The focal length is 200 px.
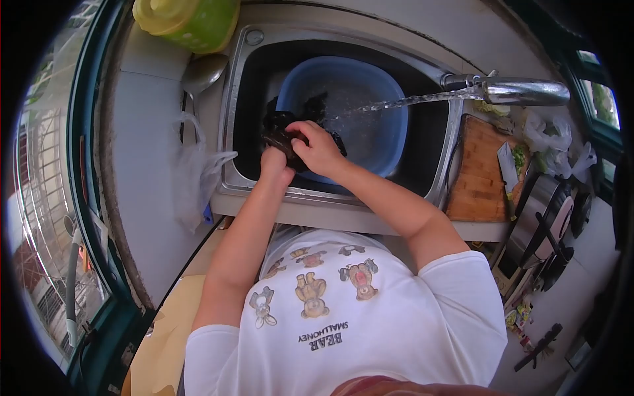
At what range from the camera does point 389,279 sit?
23.1cm

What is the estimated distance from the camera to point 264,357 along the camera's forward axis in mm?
161

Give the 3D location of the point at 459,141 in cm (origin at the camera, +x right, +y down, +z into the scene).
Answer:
(33.2, -14.6, 38.0)

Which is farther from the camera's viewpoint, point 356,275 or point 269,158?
point 269,158

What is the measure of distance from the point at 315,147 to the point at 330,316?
26.1 centimetres

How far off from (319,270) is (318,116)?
0.401 meters

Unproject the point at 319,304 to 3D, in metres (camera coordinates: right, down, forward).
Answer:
(0.000, 0.120, 0.219)

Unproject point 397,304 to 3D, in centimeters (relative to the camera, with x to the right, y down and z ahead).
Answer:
(9.0, 11.7, 19.8)

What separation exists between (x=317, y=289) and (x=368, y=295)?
0.211 ft

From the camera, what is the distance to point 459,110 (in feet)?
1.183

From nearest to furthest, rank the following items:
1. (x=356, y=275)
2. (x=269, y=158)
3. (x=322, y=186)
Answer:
(x=356, y=275) < (x=269, y=158) < (x=322, y=186)

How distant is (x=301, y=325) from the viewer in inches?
7.91

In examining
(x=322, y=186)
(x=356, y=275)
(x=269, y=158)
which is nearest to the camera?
(x=356, y=275)

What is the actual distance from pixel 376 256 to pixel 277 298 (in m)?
0.145

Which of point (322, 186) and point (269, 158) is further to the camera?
point (322, 186)

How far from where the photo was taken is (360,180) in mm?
343

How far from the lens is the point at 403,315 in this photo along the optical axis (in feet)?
0.606

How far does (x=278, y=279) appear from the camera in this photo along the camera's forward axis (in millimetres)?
261

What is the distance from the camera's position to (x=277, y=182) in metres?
0.355

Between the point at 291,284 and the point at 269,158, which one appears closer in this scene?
the point at 291,284

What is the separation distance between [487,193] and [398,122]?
1.080ft

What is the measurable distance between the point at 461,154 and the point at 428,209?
22.0 centimetres

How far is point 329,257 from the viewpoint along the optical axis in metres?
0.283
